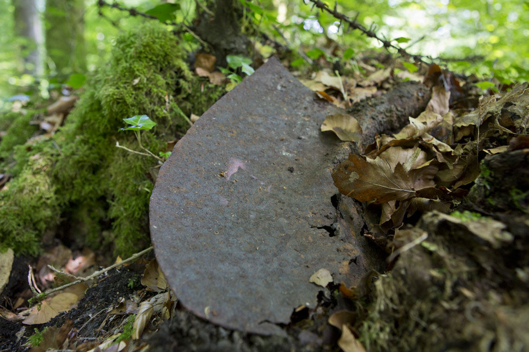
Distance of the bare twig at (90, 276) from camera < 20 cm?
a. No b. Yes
a. No

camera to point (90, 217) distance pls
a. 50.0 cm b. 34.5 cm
a. 50.0 cm

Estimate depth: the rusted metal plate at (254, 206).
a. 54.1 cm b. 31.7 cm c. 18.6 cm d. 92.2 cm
b. 31.7 cm

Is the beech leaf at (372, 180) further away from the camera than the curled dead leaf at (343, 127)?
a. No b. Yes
a. No

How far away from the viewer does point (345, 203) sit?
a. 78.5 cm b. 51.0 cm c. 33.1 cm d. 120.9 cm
c. 33.1 cm

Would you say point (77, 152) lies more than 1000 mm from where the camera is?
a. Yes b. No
b. No

